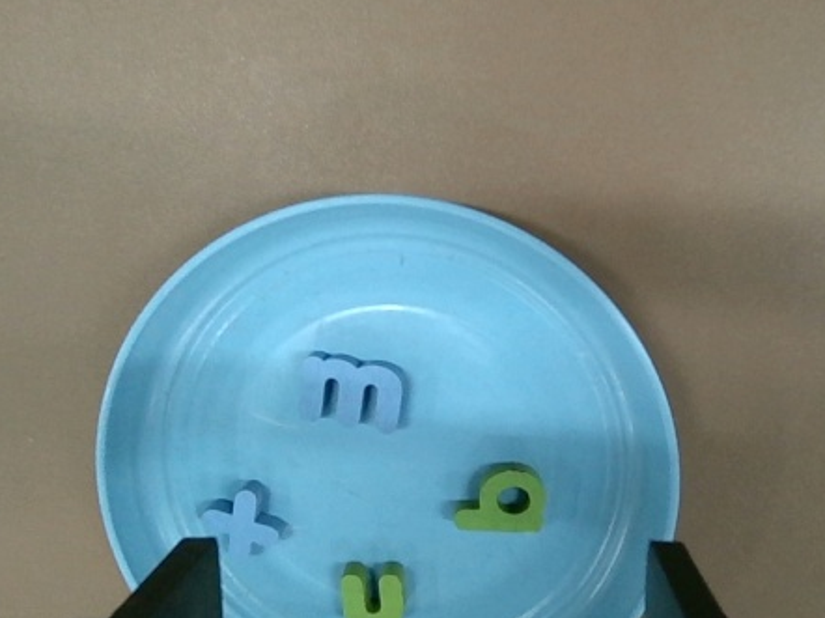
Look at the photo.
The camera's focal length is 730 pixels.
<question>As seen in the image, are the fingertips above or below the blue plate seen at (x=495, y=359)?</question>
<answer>Below.</answer>
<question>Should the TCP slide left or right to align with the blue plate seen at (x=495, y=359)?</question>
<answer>Right.</answer>
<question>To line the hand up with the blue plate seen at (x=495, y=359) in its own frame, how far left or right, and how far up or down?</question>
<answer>Right 16 mm / up 35 mm.</answer>
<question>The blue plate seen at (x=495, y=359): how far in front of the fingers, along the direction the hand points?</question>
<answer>99 mm.</answer>
